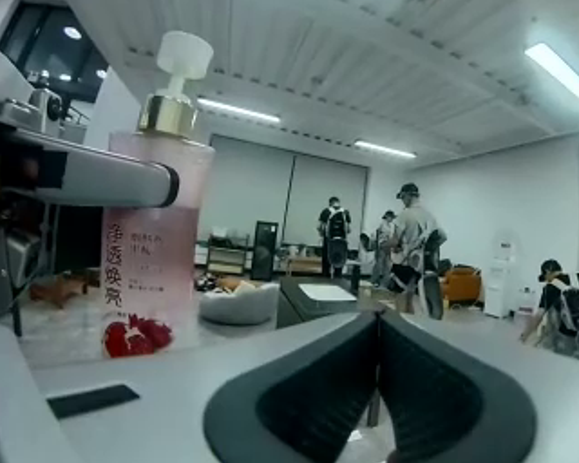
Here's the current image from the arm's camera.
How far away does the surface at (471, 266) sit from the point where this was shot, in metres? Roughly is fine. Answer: around 3.9 meters
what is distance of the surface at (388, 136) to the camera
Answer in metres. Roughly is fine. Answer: around 4.1 meters
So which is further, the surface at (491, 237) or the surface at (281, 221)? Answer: the surface at (281, 221)
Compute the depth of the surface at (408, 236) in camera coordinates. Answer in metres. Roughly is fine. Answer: around 2.3 meters
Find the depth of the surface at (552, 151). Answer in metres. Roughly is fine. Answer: around 2.4 meters
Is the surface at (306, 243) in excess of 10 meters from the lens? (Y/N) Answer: N
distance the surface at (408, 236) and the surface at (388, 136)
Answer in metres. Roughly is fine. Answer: around 2.4 meters
